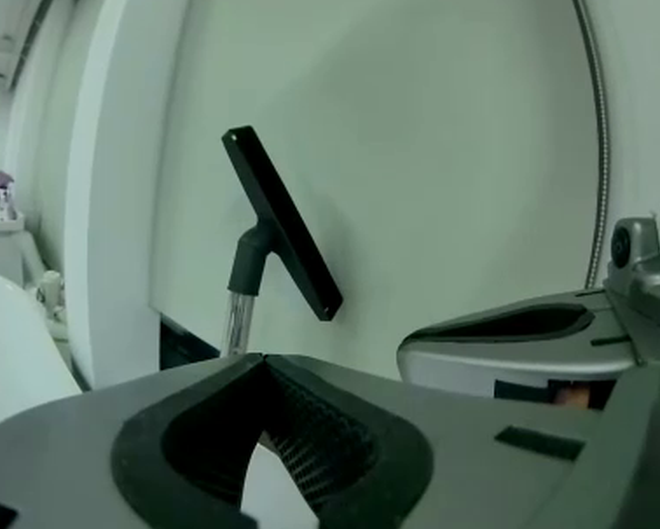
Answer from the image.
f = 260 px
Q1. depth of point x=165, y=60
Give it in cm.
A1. 42.8

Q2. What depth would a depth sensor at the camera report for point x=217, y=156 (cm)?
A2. 43.5

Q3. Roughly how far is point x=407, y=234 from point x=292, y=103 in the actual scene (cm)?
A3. 26.4

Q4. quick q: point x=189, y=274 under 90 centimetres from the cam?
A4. yes

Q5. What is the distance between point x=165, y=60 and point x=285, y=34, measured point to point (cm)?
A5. 33.4

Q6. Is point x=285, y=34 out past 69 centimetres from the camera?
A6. no

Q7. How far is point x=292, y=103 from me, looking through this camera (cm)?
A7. 36.7

